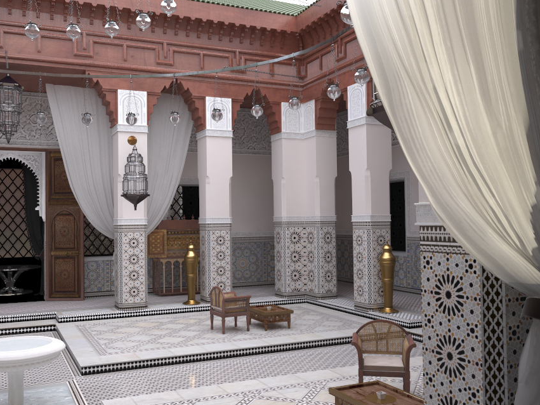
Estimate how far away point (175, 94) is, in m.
3.92
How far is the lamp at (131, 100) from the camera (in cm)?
398.9
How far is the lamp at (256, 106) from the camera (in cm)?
373.1
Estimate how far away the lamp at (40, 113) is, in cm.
388.9
